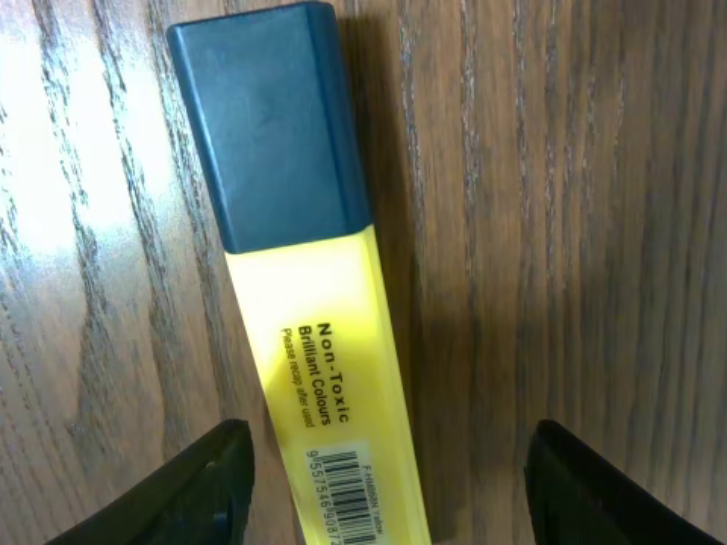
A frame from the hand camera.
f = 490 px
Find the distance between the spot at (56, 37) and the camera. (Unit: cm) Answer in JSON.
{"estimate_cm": 8.4}

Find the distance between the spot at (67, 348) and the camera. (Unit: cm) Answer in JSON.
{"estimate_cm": 10.2}

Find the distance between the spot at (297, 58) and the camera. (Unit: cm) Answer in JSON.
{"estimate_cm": 7.1}

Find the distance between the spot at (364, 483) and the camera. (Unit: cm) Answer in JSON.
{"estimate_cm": 9.3}

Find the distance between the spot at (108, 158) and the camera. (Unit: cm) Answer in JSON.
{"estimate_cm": 9.0}

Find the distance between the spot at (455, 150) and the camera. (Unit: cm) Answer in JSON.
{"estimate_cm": 9.1}

